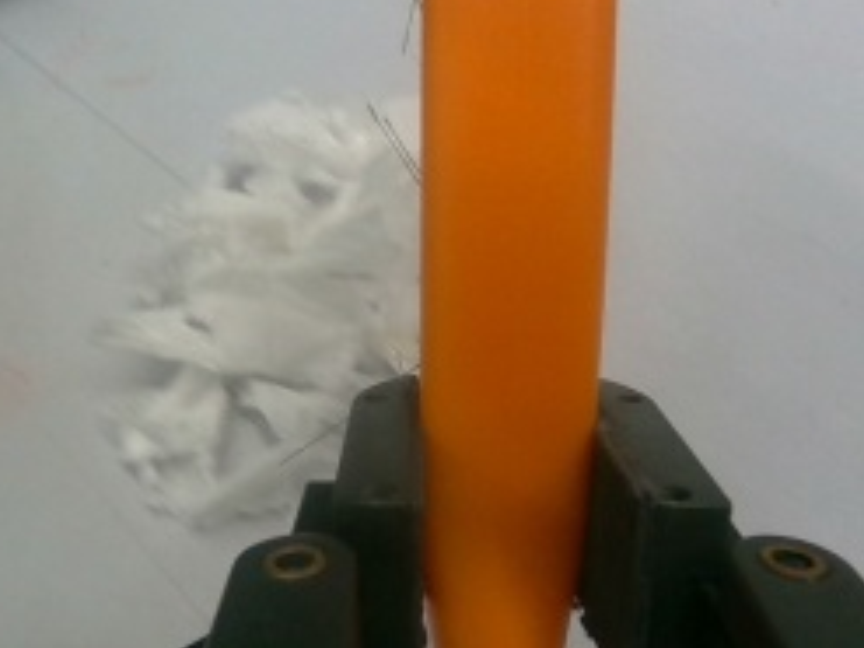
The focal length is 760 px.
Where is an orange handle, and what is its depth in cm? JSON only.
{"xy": [519, 33], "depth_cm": 8.0}
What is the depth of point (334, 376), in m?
0.228
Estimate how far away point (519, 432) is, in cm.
8.9
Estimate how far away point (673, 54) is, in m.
0.273
